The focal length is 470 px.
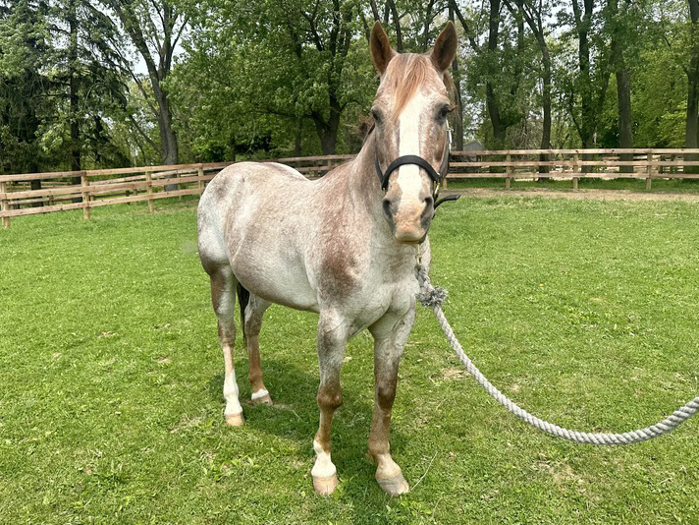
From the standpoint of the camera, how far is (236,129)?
20970mm

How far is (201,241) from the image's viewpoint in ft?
12.5

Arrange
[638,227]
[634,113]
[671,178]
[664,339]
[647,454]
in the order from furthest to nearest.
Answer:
[634,113], [671,178], [638,227], [664,339], [647,454]

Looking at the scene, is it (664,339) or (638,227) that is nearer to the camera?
(664,339)

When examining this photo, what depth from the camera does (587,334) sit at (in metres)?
4.92

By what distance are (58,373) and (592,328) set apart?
5364 millimetres

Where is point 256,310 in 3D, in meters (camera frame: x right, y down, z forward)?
(-0.77, 0.40, 3.96)

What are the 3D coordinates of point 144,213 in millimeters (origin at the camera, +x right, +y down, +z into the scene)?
(-6198, -1474, 14423)

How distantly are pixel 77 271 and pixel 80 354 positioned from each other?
12.4 ft

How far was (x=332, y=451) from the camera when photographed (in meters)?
3.25

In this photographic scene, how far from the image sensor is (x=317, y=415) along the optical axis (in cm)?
368

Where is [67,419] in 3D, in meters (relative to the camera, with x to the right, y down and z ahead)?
(-2.17, 1.20, 3.66)

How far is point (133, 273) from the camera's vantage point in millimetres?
7858

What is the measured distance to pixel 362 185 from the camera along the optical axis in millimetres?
2482

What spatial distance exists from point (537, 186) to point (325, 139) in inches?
369

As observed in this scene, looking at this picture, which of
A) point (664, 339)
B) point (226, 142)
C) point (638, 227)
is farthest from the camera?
point (226, 142)

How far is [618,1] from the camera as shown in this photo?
1930cm

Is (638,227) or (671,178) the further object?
(671,178)

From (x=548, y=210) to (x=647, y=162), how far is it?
20.3 feet

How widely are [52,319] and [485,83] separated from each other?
1883 cm

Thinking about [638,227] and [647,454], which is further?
[638,227]

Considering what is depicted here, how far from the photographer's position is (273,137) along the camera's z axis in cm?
2673

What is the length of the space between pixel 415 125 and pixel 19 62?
22778 mm
